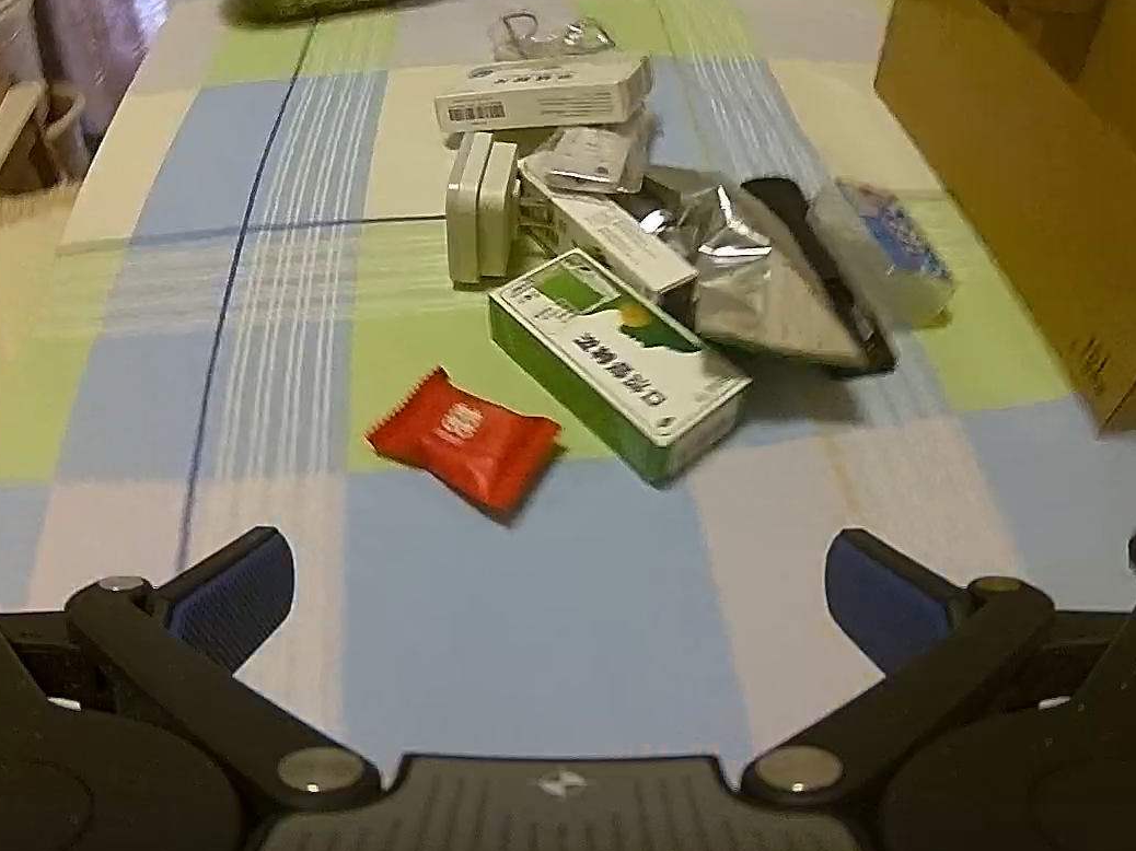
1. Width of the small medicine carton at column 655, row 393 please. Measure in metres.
0.061
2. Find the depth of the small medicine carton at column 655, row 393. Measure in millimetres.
342
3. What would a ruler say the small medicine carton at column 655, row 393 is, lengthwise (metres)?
0.118
